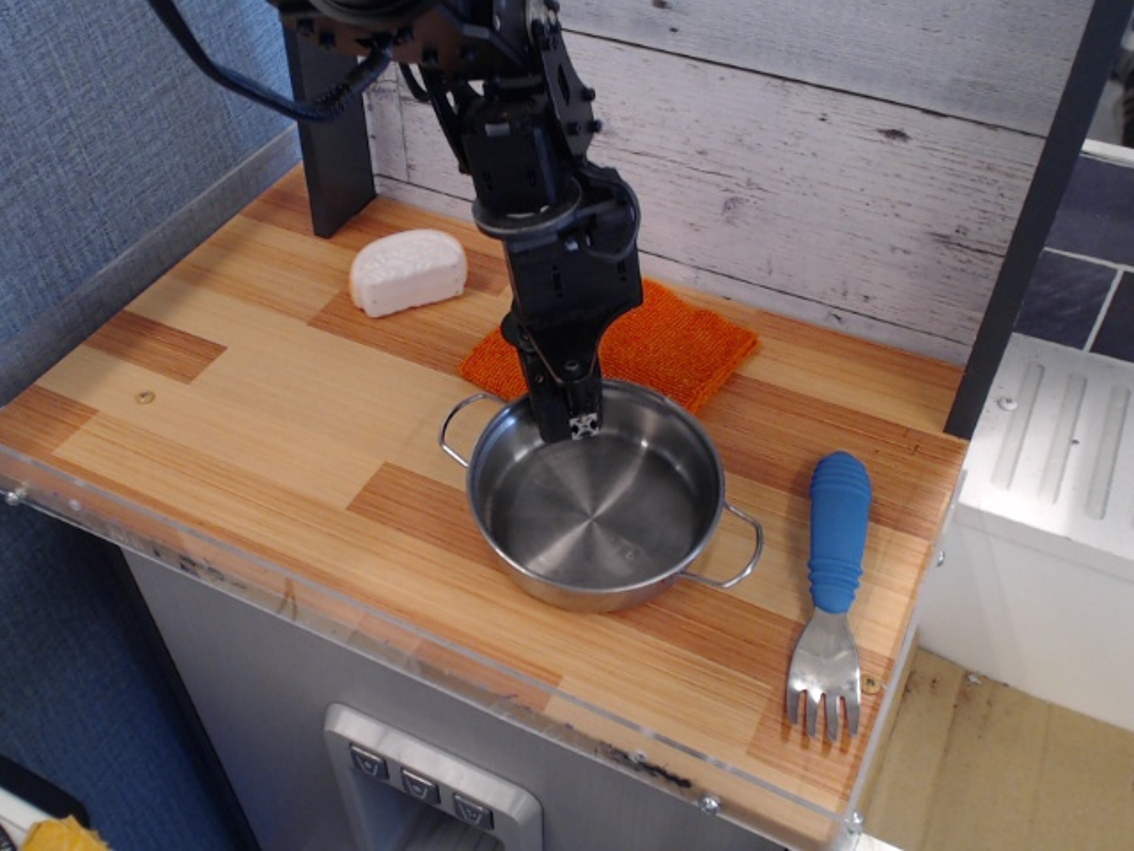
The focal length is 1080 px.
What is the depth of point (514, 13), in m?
0.32
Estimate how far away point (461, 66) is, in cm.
32.7
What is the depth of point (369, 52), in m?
0.31
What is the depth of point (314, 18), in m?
0.28
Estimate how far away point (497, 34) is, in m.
0.30
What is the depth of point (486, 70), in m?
0.33
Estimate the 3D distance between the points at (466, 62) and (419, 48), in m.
0.02
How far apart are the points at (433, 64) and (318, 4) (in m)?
0.07
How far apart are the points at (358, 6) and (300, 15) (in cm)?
3.0
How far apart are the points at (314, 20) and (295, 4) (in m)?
0.006
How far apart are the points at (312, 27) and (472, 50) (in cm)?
4.6
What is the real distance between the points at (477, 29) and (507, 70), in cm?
3.3
